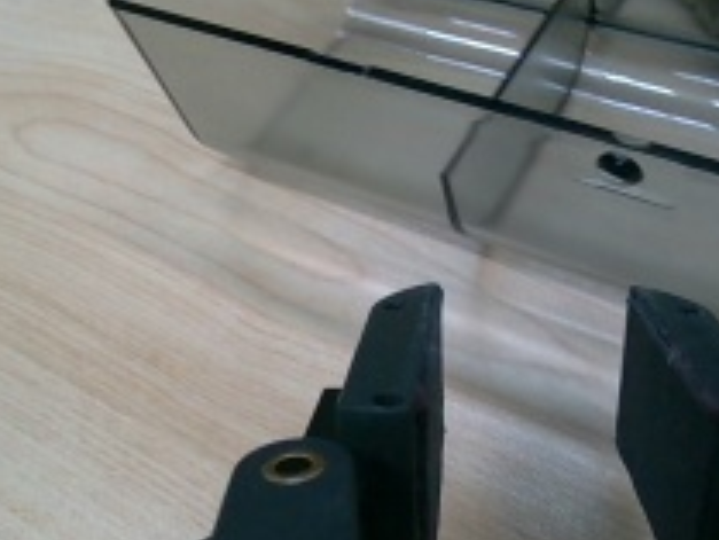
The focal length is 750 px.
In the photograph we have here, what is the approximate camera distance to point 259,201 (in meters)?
0.166

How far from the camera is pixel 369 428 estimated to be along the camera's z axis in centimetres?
7.2

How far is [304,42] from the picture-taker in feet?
0.613

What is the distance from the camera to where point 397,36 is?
18.6cm

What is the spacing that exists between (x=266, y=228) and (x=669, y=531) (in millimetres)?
106

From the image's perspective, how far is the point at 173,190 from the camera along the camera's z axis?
17.4 cm

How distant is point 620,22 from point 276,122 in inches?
3.30

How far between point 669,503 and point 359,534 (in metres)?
0.037

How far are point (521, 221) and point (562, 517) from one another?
54 millimetres

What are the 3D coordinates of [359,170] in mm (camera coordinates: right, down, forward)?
(1, -19, 146)

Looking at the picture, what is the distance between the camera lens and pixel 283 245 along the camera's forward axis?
6.19 inches

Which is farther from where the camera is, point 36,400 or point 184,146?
point 184,146

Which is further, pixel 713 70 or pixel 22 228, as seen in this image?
pixel 22 228

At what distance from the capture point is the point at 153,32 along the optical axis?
139 millimetres

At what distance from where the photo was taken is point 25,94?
206mm

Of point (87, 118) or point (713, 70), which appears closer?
point (713, 70)

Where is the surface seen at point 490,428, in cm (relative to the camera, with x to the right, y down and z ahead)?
(2.2, 2.7, 12.3)

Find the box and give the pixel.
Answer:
[641,197]
